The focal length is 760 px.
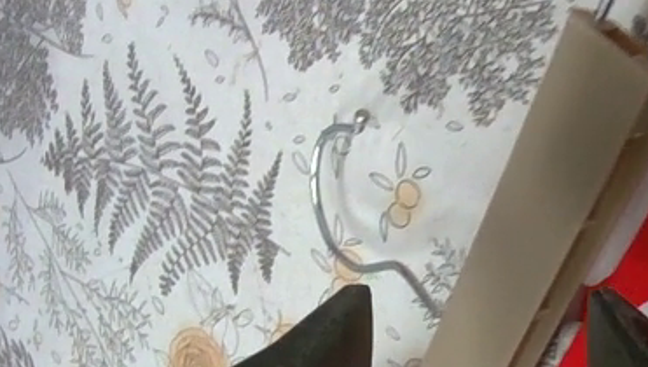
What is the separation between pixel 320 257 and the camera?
0.28m

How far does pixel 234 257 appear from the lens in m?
0.31

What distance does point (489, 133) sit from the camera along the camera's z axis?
225 mm

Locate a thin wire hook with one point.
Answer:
(317, 173)

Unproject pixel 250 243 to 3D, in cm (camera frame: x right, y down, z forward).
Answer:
(-2.6, 2.3, 29.9)

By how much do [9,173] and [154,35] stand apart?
0.13 m

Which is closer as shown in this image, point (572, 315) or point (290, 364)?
point (290, 364)

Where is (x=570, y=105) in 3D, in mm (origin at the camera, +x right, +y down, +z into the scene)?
(51, -16, 151)

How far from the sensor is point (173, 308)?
1.097 ft

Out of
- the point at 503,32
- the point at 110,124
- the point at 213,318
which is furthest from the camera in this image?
the point at 110,124

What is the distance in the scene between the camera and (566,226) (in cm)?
15.6

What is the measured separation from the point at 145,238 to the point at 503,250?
207mm

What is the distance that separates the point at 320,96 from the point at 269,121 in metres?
0.03

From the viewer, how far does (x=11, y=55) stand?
0.41 m

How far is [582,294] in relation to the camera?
169 mm

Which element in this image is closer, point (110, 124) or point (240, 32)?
point (240, 32)

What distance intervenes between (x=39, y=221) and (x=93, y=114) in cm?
7.1

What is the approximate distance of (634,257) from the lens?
15.8 centimetres
